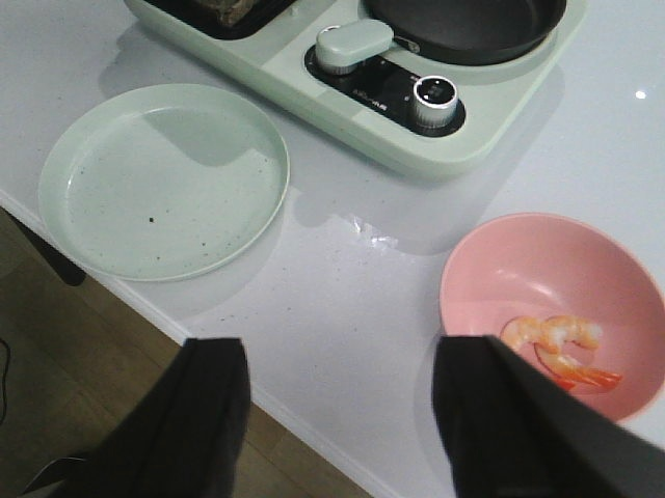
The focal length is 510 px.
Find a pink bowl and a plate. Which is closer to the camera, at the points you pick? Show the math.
Pink bowl: pixel (536, 265), depth ≈ 35.0 cm
Plate: pixel (164, 182), depth ≈ 40.4 cm
Comparison: 35.0 < 40.4
Answer: pink bowl
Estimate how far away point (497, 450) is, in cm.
7.8
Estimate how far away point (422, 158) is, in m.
0.35
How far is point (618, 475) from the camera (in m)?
0.07
